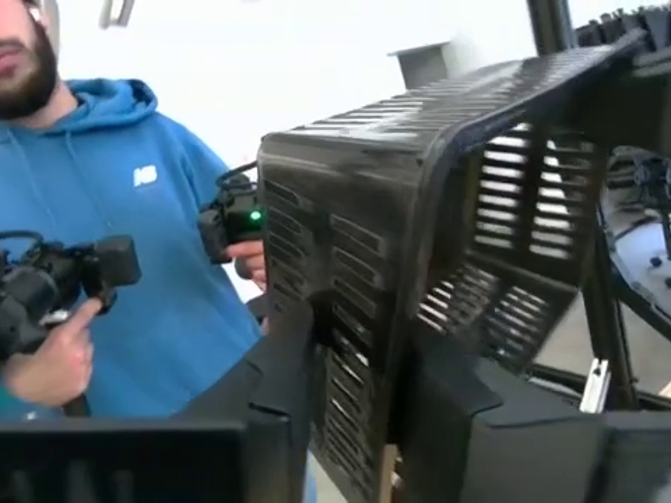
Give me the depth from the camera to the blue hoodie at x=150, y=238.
0.599m
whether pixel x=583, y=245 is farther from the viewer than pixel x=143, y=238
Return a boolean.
False
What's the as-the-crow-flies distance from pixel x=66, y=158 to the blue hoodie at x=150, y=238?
0.147m
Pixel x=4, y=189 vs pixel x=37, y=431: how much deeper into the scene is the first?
0.510m
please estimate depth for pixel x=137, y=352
0.590m
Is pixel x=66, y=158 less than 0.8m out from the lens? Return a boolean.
True
